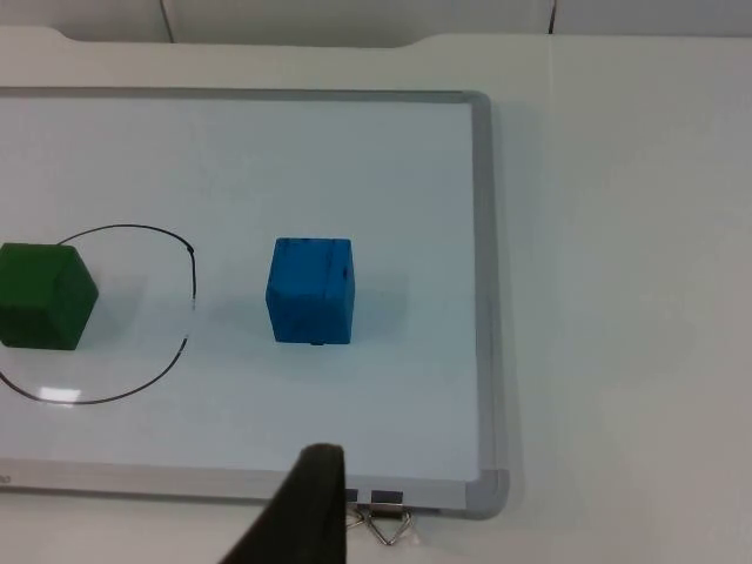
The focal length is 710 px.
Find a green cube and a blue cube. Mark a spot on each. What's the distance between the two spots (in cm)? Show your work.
Green cube: at (45, 295), depth: about 44.2 cm
Blue cube: at (310, 290), depth: about 43.1 cm
Difference across the image: about 16.3 cm
Depth difference = 44.2 - 43.1 = 1.1 cm
Distance = sqrt(difference across the image^2 + depth difference^2) = sqrt(16.3^2 + 1.1^2) = 16.3 cm
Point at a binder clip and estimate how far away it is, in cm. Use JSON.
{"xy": [388, 517], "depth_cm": 39.9}
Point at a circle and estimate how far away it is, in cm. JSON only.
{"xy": [188, 306], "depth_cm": 49.6}
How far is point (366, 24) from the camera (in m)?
0.741
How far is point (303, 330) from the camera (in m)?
0.457
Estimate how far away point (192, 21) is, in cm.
75.9
